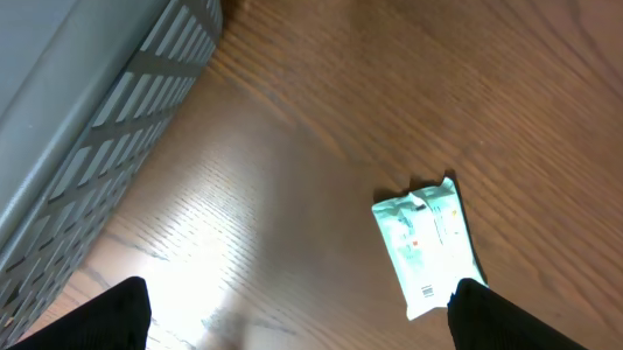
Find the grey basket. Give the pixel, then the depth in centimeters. (60, 106), 11 centimeters
